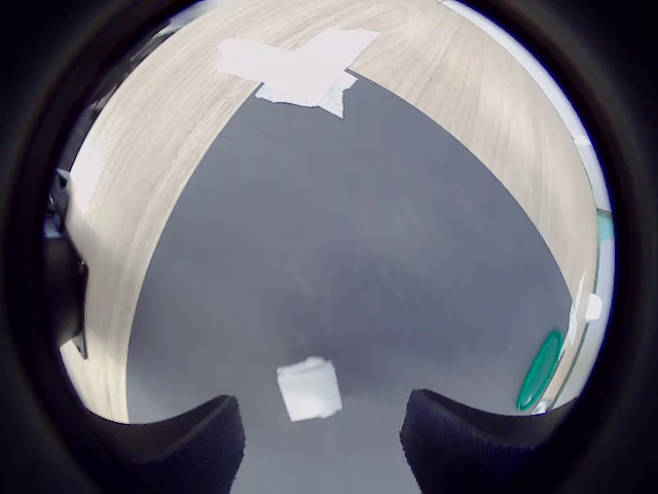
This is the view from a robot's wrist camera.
The surface at (419, 272) is at a depth of 0.13 m.
The distance separating the surface at (419, 272) and the surface at (213, 187) is roughly 0.10 m.
In the real scene, the surface at (465, 333) and the surface at (476, 178) are separated by 0.09 m, point to point.
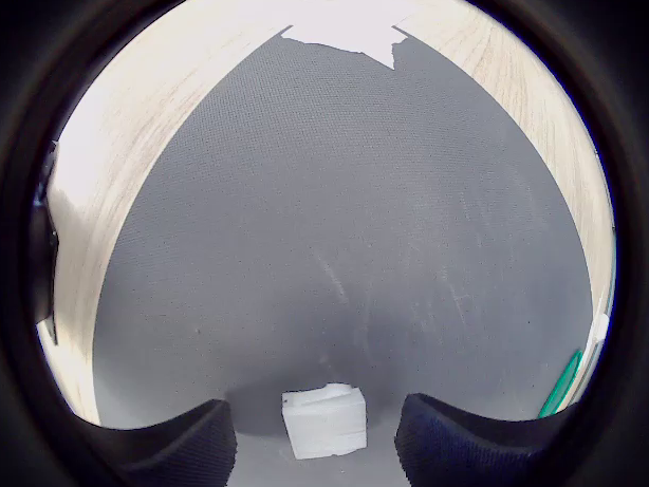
The surface at (198, 315) is at a depth of 0.08 m.
The distance separating the surface at (292, 400) and the surface at (387, 49) is roughly 0.13 m.
In the real scene, the surface at (266, 255) and the surface at (142, 358) are separated by 0.06 m, point to point.
